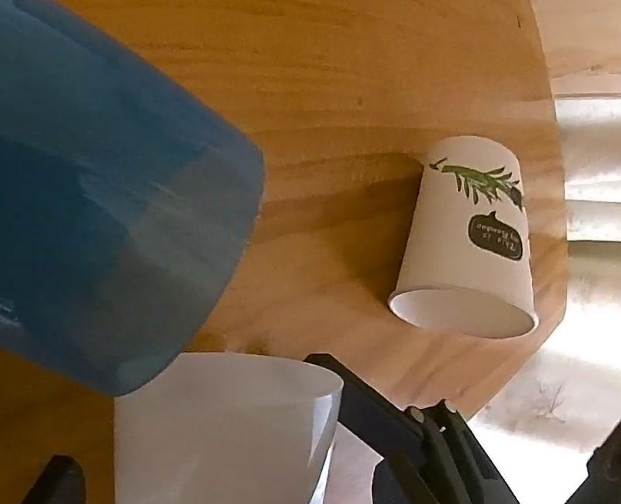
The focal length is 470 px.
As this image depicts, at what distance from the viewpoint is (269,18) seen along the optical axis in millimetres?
177

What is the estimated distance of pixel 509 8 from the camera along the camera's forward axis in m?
0.40

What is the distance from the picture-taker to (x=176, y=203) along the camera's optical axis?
0.08 meters

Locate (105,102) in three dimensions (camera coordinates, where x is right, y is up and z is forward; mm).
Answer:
(-34, 28, 75)

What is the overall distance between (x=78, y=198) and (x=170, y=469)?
2.58 inches

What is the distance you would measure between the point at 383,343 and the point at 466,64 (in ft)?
0.69

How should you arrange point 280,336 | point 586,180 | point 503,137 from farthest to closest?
point 586,180 > point 503,137 > point 280,336

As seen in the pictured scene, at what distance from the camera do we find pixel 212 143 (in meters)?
0.09

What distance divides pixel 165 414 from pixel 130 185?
0.05 meters

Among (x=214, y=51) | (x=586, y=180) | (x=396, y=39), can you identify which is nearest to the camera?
(x=214, y=51)

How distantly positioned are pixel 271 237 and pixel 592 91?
1.560 ft

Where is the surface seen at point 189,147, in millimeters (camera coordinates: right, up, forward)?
(-22, 20, 86)

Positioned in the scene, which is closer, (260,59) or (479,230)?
(260,59)

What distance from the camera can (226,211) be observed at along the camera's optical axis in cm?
8.9

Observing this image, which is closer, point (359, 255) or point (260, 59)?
point (260, 59)

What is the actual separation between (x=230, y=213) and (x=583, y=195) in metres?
0.59

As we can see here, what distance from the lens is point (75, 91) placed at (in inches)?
2.80

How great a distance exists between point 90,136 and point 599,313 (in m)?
0.65

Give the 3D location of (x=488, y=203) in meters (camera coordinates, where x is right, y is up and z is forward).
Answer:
(0.080, 0.024, 0.202)

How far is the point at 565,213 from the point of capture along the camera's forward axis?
0.51 m

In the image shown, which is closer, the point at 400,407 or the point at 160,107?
the point at 160,107

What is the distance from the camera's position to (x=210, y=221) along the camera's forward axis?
8.6 centimetres

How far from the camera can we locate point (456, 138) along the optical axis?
0.23m
